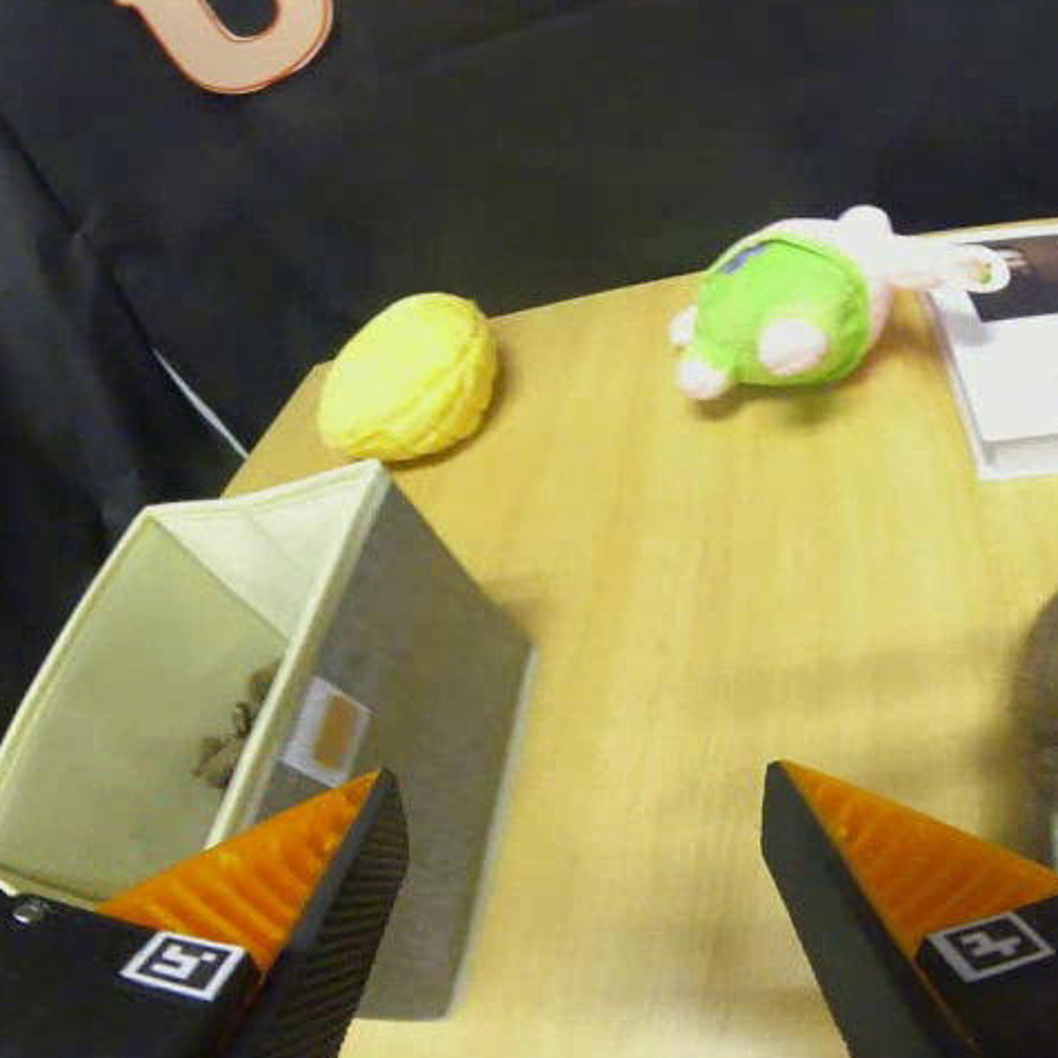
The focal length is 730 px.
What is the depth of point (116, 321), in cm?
88.5
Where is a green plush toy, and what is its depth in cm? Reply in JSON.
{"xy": [787, 314], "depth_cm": 40.3}
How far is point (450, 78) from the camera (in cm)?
64.0
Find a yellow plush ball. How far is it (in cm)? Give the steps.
Position in the image: (412, 376)
Opposite edges: (327, 376), (494, 376)
Apparent span = 494 - 327 = 167 px
Real span ≈ 13.9 cm
Depth = focal length · real span / apparent span = 730 · 13.9 / 167 = 60.8 cm
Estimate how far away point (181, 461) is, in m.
0.98
